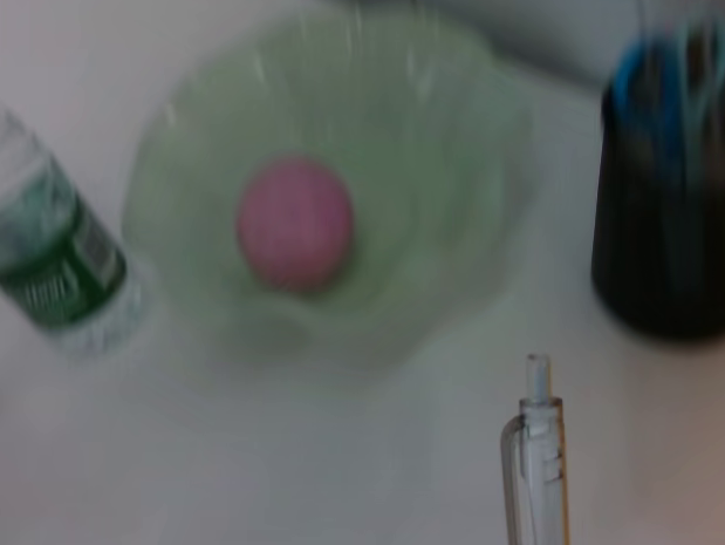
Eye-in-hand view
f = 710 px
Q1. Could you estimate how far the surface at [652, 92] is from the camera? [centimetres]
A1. The surface at [652, 92] appears at a camera distance of 29.0 cm.

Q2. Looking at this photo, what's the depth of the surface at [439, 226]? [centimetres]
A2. The surface at [439, 226] sits 39.8 cm from the camera.

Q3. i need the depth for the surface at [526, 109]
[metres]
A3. The surface at [526, 109] lies at roughly 0.433 m from the camera.

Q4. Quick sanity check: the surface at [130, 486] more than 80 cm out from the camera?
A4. no

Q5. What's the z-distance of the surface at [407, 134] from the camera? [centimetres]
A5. Relative to the camera, the surface at [407, 134] sits at a depth of 43.3 cm.

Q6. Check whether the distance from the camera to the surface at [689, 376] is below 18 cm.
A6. no

